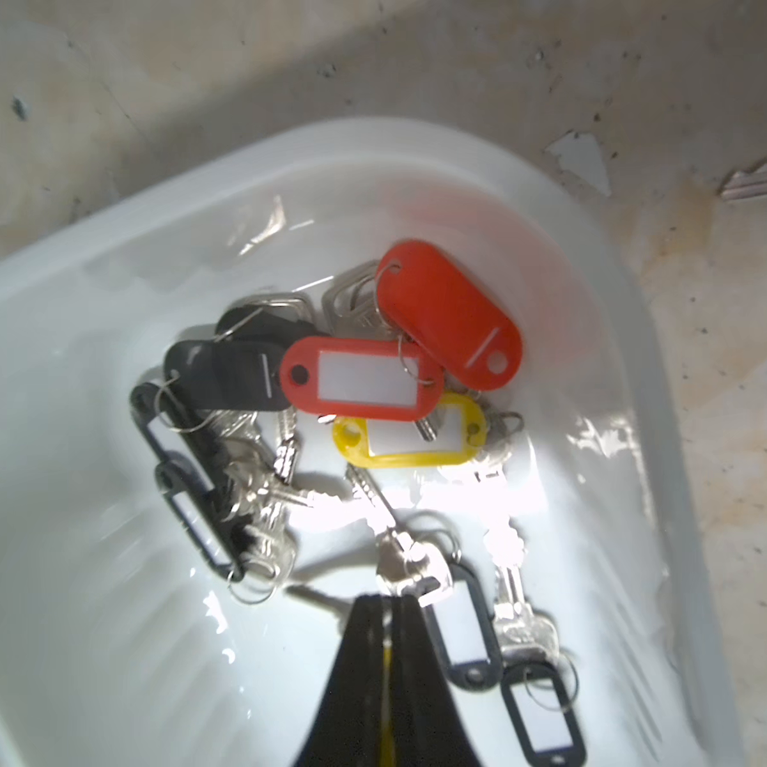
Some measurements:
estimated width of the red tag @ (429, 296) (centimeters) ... 2.2
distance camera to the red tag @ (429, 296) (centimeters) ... 12.0
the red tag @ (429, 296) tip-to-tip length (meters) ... 0.048
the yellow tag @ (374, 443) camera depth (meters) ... 0.135
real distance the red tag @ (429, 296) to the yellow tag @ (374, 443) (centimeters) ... 4.5
